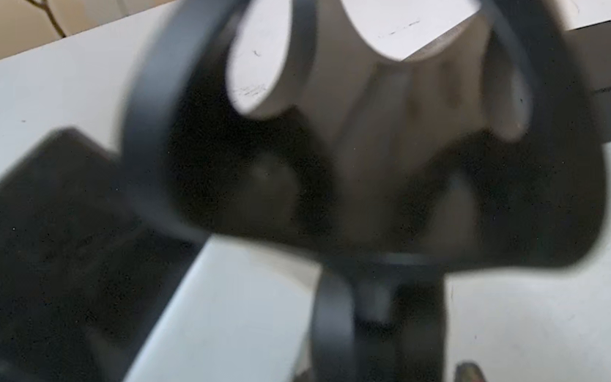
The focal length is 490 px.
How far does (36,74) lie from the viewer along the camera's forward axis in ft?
1.642

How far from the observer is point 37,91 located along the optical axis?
18.75 inches

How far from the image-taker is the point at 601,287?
247mm

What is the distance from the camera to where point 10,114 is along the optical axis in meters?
0.458

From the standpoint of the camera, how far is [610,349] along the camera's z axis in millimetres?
228

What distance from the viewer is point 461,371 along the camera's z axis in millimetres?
79

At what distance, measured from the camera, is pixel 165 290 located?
3.25 inches
